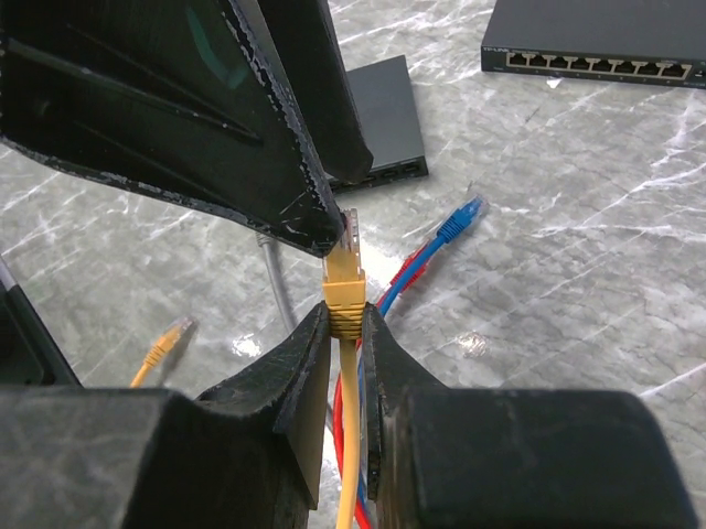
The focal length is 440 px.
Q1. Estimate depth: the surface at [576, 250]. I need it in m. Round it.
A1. 0.28

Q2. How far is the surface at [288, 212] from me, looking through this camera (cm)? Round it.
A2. 11

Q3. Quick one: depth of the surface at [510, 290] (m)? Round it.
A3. 0.28

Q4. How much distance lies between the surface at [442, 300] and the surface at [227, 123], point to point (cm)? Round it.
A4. 21

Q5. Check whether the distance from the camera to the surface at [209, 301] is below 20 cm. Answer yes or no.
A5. No.

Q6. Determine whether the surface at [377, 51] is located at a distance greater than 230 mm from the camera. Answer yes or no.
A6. Yes.

